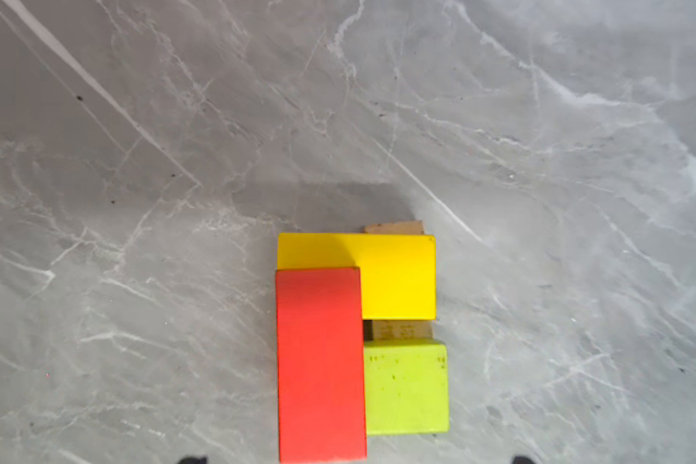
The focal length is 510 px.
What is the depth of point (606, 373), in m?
0.223
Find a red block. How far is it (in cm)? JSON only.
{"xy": [317, 296], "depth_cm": 17.4}
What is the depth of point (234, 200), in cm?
22.0
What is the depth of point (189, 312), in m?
0.213
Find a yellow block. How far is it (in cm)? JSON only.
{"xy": [392, 258], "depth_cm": 19.2}
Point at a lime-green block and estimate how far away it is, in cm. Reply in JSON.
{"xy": [407, 365], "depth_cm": 18.8}
